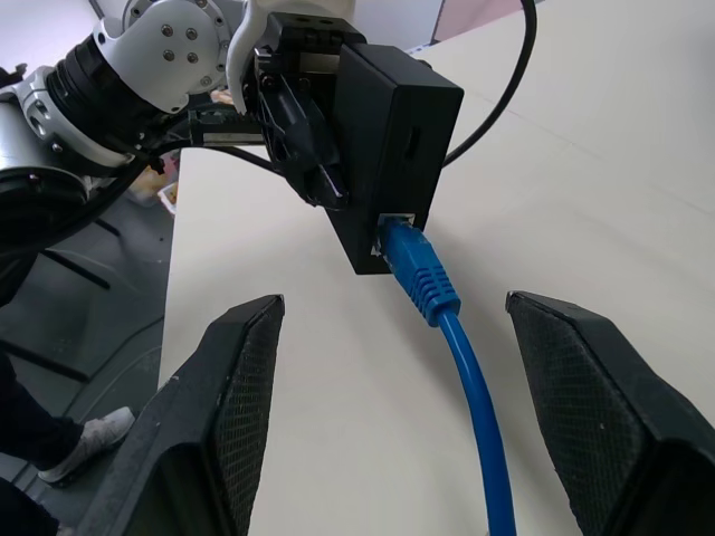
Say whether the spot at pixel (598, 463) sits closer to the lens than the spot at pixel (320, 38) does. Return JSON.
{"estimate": true}

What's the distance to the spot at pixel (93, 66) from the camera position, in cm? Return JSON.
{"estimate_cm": 21.4}

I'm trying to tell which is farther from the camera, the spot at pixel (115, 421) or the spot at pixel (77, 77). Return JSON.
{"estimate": "spot at pixel (115, 421)"}

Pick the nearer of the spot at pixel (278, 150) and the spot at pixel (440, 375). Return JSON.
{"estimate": "spot at pixel (278, 150)"}

